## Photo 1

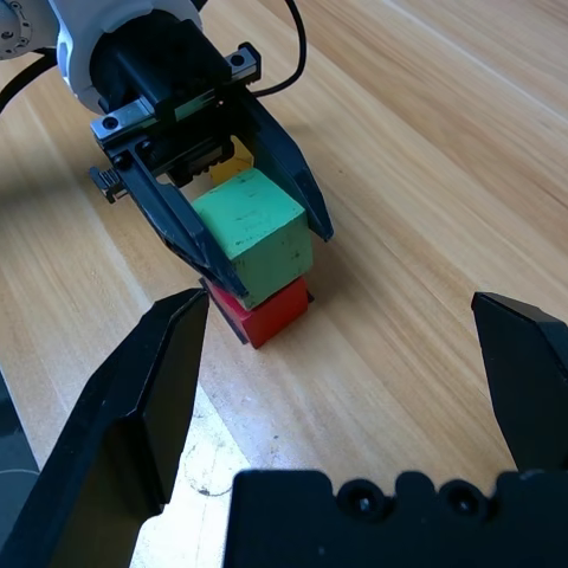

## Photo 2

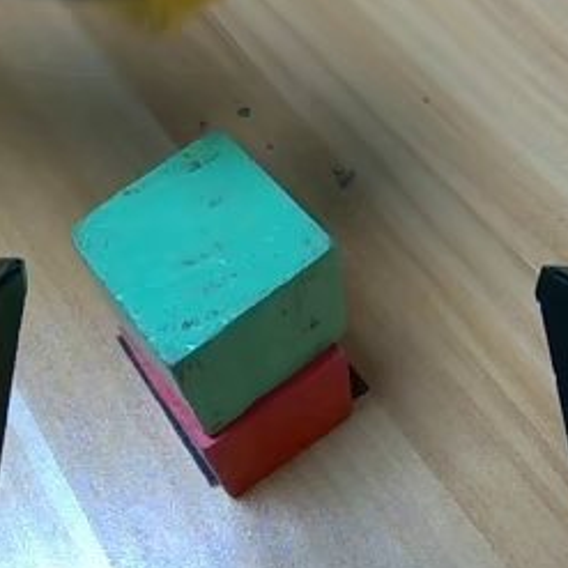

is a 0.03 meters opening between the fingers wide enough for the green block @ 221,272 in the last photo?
No
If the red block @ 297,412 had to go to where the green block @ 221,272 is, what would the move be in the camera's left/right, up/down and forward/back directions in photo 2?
0.019 meters left, 0.034 meters up and 0.038 meters back
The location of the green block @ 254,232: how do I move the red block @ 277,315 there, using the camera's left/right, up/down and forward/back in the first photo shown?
0.007 meters left, 0.039 meters up and 0.054 meters back
